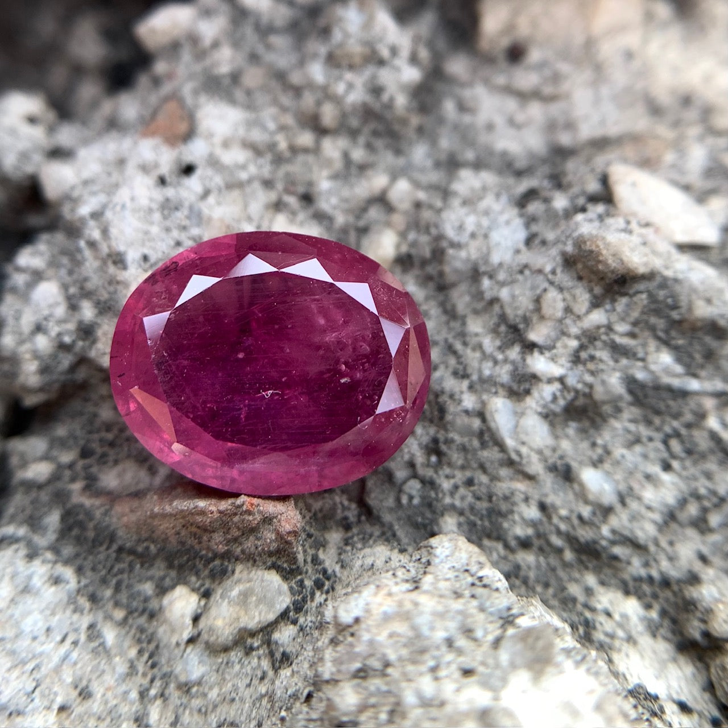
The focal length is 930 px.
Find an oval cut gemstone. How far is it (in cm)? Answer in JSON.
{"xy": [270, 363], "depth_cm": 3.7}
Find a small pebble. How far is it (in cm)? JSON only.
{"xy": [661, 206], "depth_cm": 4.1}
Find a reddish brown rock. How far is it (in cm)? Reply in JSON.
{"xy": [212, 521], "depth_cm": 3.8}
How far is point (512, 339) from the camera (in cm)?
4.1
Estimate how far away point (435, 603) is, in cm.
3.5
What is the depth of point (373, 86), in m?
0.046
